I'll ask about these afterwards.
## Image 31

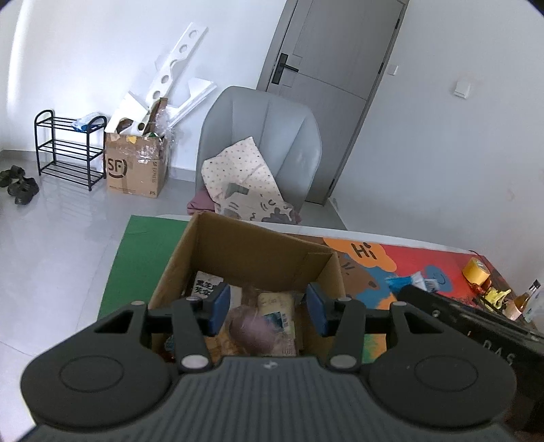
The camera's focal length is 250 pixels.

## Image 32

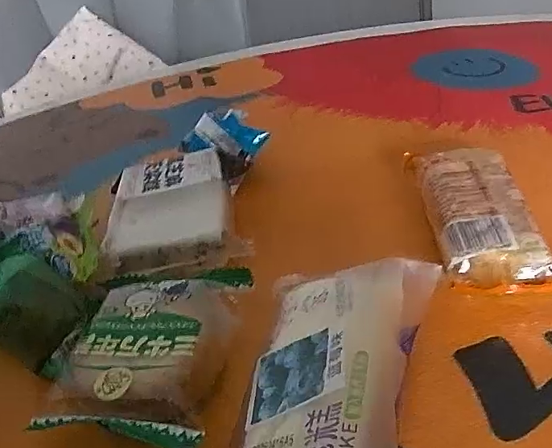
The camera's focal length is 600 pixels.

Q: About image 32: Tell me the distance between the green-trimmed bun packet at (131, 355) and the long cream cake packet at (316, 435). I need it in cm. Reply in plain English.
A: About 8.4 cm, straight-line.
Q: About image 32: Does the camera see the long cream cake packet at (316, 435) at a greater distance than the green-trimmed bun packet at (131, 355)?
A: No
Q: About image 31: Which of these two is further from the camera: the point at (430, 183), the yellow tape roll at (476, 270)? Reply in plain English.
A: The point at (430, 183) is more distant.
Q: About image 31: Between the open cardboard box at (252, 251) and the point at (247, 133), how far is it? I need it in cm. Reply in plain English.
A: Close to 77.6 cm.
